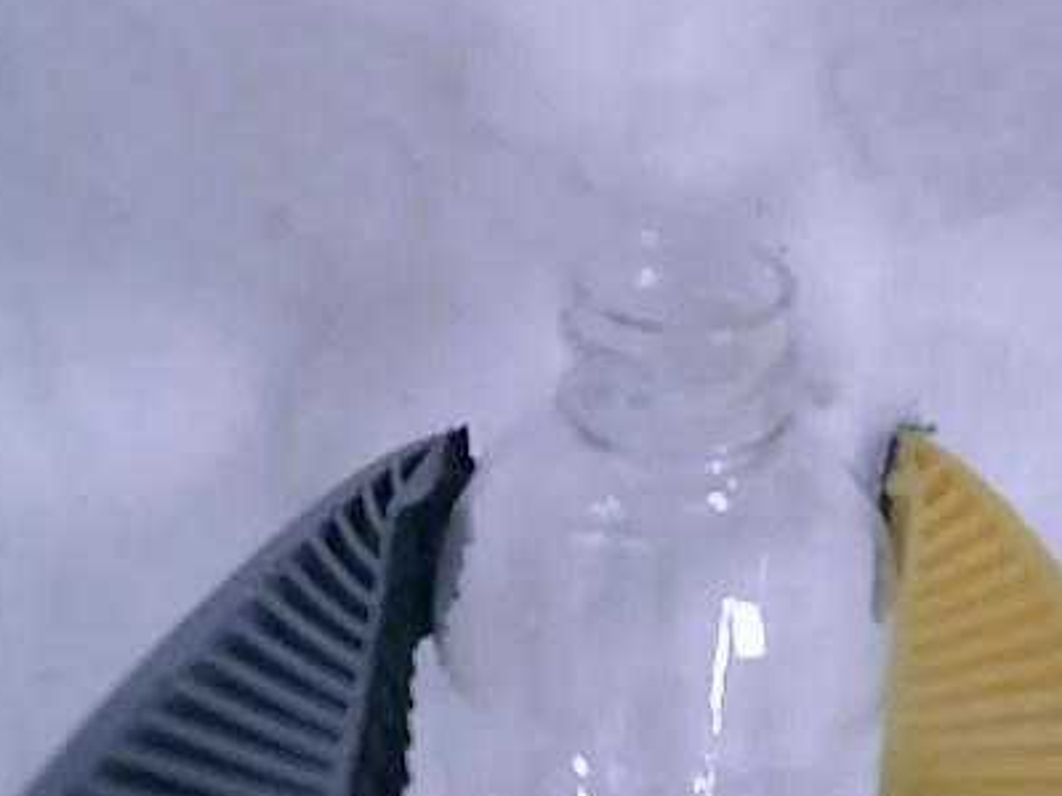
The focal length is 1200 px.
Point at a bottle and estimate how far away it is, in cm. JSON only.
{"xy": [666, 573], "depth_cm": 11.3}
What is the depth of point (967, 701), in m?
0.093
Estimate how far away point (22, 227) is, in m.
0.137
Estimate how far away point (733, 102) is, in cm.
13.4
